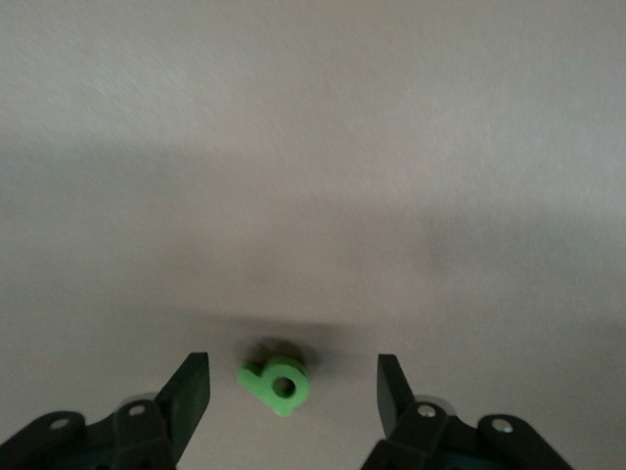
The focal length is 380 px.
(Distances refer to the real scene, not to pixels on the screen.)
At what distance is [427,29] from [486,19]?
0.96 inches

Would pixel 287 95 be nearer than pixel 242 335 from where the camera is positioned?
Yes

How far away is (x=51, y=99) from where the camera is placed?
157 millimetres

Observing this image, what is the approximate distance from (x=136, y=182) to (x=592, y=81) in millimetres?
199

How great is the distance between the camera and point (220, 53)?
155mm

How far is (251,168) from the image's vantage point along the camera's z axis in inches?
6.46

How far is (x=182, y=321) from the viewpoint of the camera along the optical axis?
0.581 feet

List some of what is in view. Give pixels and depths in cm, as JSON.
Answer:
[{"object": "small green letter", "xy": [276, 380], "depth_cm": 17.7}]

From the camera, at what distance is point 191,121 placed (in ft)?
0.525

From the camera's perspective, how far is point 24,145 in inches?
6.33

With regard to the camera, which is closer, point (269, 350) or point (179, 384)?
point (179, 384)

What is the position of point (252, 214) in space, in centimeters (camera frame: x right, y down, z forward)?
(-2.8, -1.1, 16.8)

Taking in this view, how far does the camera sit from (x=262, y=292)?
175 millimetres

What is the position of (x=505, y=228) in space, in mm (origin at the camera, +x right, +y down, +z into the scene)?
(85, -5, 170)

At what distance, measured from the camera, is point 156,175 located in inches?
6.46

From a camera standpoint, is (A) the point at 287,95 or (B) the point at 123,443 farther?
(A) the point at 287,95

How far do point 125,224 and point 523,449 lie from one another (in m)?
0.166

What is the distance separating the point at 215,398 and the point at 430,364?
0.348 ft
